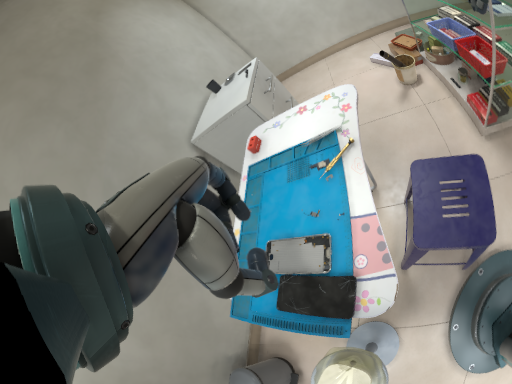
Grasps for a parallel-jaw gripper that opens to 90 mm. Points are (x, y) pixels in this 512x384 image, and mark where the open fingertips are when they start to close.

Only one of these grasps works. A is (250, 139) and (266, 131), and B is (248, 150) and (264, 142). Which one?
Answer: B

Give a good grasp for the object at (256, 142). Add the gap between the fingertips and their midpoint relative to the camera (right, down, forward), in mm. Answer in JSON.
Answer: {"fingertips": [[254, 155], [262, 136]], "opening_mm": 77, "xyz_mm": [8, -154, 633]}

